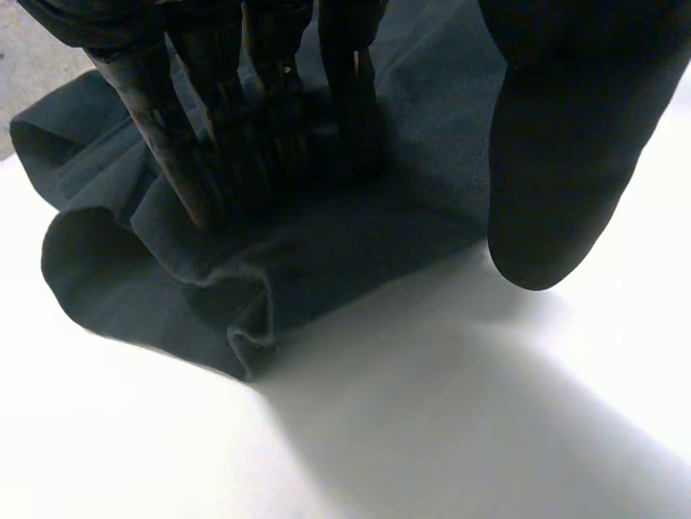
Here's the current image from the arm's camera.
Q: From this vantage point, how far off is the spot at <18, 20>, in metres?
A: 0.566 metres
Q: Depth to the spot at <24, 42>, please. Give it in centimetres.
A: 57.8 centimetres
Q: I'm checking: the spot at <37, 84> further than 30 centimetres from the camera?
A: yes
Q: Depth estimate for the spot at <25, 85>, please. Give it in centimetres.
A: 59.7 centimetres
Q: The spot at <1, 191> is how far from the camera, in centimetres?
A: 46.6 centimetres
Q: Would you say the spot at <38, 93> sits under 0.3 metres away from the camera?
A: no
